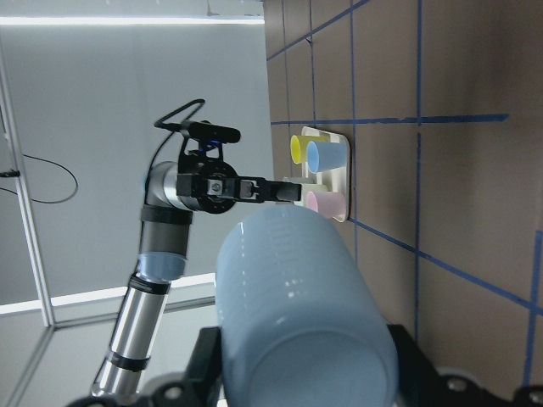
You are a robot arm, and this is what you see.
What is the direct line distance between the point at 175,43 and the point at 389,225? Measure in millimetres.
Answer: Around 1588 mm, point to point.
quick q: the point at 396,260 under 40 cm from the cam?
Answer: No
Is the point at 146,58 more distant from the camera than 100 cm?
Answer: Yes
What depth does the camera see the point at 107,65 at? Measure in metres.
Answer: Close to 1.909 m.
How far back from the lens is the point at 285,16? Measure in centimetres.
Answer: About 127.0 cm.
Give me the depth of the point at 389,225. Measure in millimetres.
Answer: Close to 812 mm.
